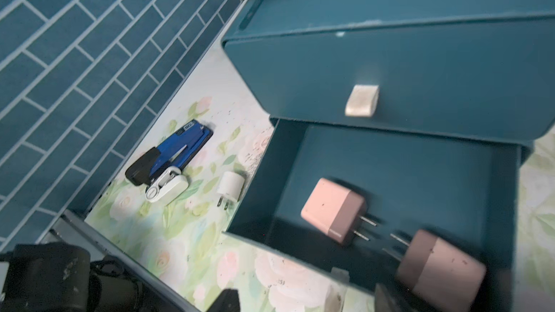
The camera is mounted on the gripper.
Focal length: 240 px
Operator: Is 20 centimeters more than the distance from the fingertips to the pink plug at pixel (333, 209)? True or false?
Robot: true
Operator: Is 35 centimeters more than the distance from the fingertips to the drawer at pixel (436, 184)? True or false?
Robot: true
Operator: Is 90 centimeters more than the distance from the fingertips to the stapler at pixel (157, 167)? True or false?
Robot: true
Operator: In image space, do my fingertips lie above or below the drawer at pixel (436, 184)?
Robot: below
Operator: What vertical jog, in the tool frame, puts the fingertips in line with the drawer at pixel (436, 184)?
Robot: down 2.7 centimeters
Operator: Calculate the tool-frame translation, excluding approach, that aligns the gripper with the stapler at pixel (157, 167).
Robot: left 25.2 centimeters, then down 11.7 centimeters
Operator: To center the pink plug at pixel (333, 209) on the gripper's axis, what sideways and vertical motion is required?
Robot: right 2.9 centimeters, then down 4.2 centimeters
